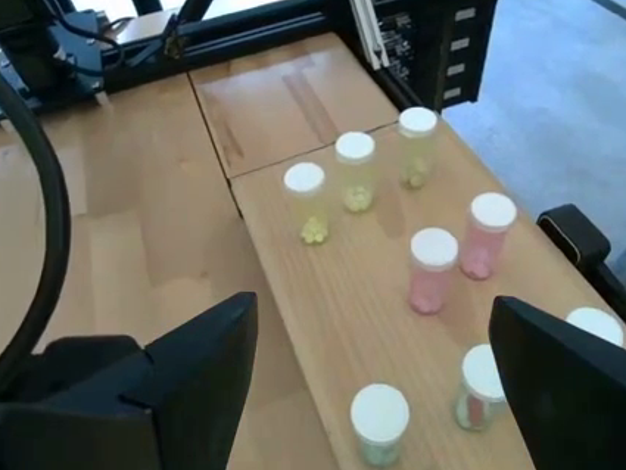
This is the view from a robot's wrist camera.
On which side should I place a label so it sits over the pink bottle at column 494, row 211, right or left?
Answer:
Right
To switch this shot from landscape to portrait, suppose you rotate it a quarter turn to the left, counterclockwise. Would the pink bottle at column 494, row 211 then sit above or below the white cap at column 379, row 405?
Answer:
Above
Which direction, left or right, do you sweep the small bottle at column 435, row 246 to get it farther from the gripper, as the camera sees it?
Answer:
Right
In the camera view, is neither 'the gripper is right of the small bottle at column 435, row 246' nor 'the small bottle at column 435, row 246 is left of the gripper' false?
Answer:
No
